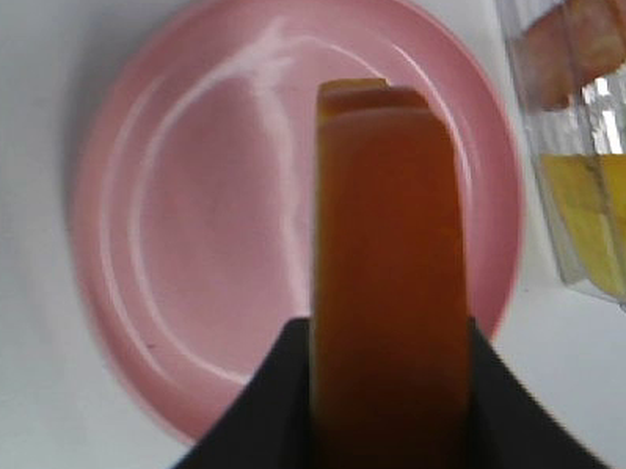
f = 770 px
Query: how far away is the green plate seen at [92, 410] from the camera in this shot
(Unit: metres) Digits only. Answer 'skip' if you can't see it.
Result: skip
Query: how far apart the point at [623, 232] and the point at [120, 109]
(Unit: metres) Digits only.
Result: 0.243
Query: How far off is the point at [247, 270] from whoever took this picture (metres)? Digits only.
Result: 0.340
